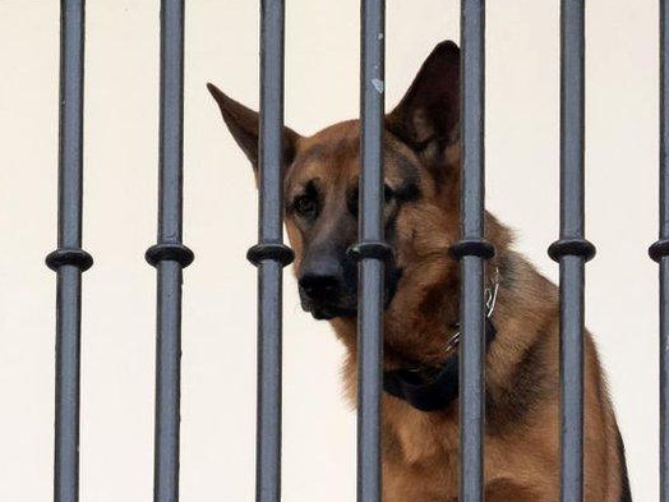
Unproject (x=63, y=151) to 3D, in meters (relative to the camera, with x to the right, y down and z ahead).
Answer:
(-0.40, -0.15, 7.97)

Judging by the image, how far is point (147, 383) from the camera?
1347 cm

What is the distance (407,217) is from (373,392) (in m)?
2.83

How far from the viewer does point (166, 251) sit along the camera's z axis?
790cm

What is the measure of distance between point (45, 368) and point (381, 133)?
18.4 ft

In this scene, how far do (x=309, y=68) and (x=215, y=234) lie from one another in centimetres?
50

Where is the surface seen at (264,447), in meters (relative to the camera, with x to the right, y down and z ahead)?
(-0.10, 0.28, 7.74)

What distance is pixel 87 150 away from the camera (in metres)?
13.7

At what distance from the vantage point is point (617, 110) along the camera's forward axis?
13768 millimetres

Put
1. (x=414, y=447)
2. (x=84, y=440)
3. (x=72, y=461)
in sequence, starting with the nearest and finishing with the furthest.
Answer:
(x=72, y=461)
(x=414, y=447)
(x=84, y=440)

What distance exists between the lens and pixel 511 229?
11.4 meters

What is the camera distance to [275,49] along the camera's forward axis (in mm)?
7943

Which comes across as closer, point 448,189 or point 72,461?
point 72,461

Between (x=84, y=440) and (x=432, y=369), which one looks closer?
(x=432, y=369)

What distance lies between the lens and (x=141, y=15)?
1385cm

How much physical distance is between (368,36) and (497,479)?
2531 mm

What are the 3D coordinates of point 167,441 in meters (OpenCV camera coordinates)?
(-0.24, 0.28, 7.77)

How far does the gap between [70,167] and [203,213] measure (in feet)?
19.1

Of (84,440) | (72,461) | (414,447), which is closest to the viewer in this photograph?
(72,461)

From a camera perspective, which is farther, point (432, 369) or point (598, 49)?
point (598, 49)

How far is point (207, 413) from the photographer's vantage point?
1360cm

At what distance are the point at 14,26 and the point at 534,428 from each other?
12.2 ft

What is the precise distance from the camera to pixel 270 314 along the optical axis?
7.79 metres
